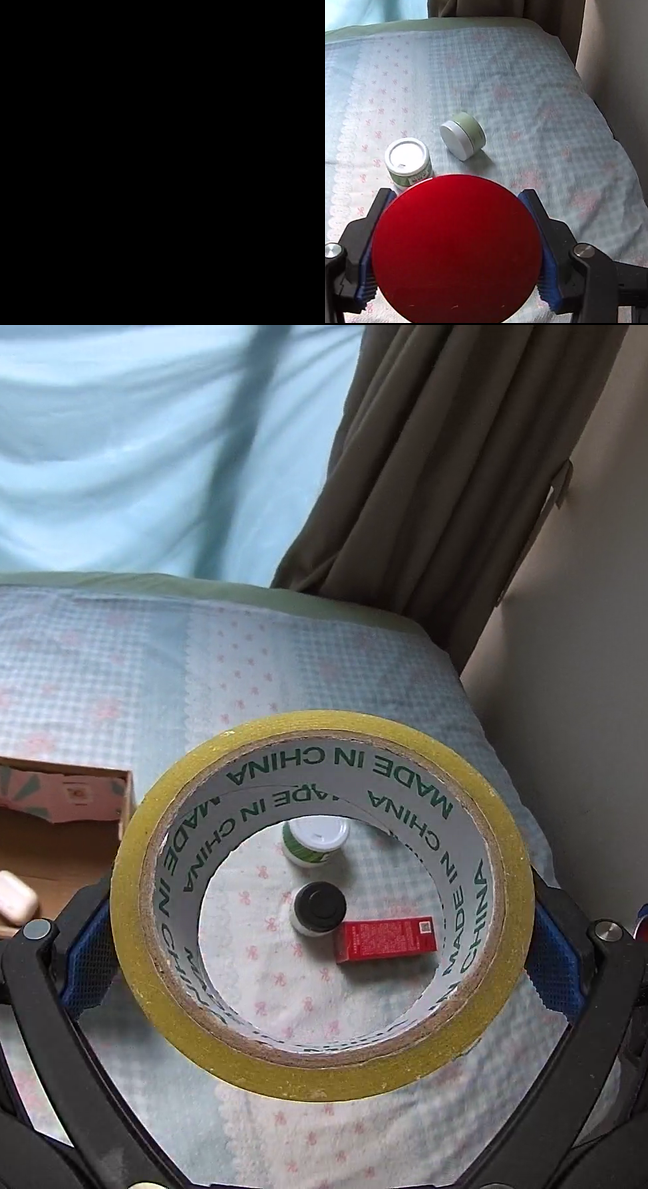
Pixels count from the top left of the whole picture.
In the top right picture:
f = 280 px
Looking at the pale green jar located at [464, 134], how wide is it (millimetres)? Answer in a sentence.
Side to side, the width of the pale green jar located at [464, 134] is about 66 millimetres.

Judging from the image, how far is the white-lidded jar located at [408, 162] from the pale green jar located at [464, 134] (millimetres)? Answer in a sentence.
Going straight from the white-lidded jar located at [408, 162] to the pale green jar located at [464, 134] covers 93 millimetres.

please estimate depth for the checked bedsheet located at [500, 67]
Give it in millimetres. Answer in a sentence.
In this image, the depth of the checked bedsheet located at [500, 67] is roughly 619 millimetres.

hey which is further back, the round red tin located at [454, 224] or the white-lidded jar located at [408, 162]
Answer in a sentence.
Depth comparison of the round red tin located at [454, 224] and the white-lidded jar located at [408, 162]: the farther is the white-lidded jar.

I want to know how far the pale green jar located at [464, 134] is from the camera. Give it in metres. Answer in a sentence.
The estimated depth of the pale green jar located at [464, 134] from the camera is 0.423 metres.

